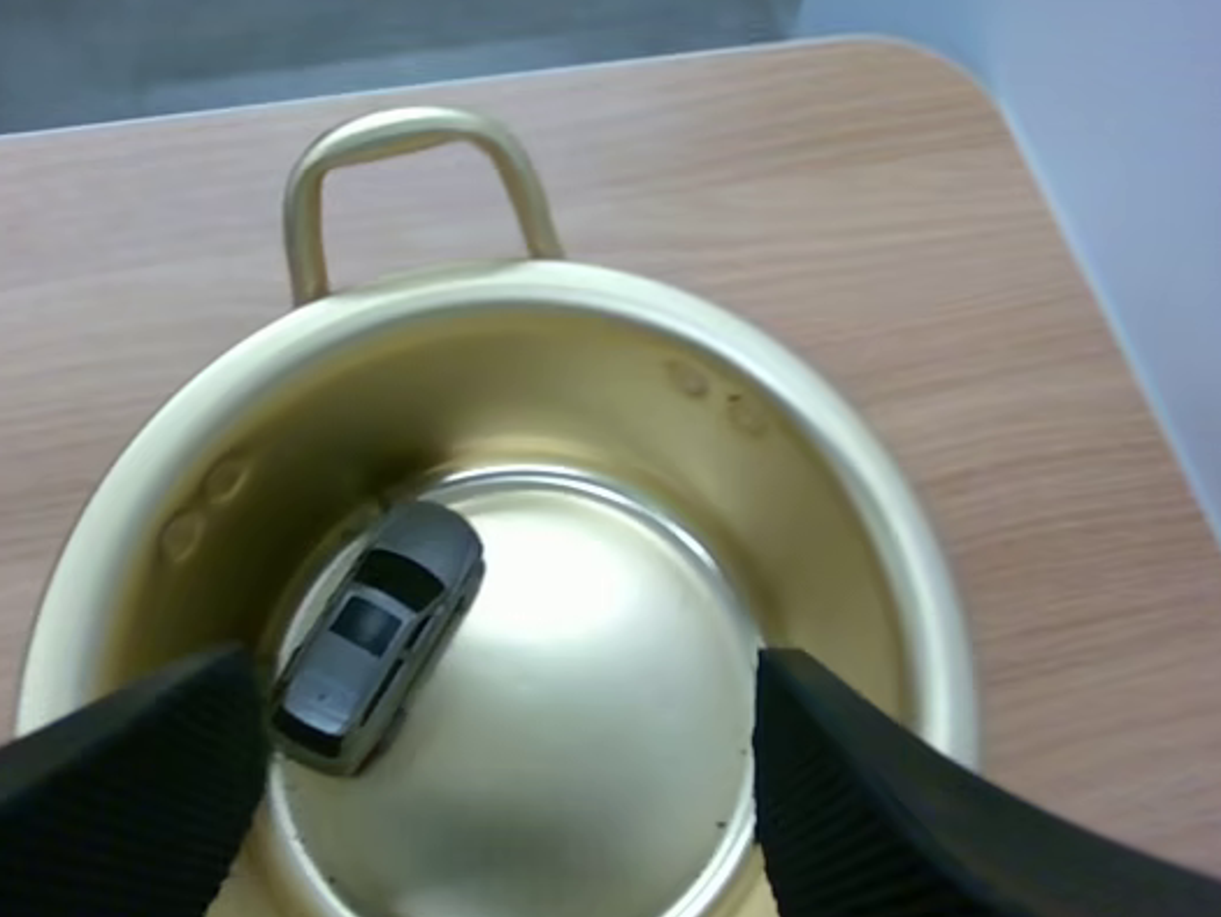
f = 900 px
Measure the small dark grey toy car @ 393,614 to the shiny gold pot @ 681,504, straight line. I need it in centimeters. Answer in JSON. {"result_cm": 7.7}
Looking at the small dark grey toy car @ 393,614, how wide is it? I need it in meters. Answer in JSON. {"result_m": 0.028}
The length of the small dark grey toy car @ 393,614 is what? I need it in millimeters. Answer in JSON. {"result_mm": 68}
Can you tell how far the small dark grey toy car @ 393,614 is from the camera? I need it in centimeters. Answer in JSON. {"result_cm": 21.2}
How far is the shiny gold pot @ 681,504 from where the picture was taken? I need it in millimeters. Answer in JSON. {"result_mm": 234}
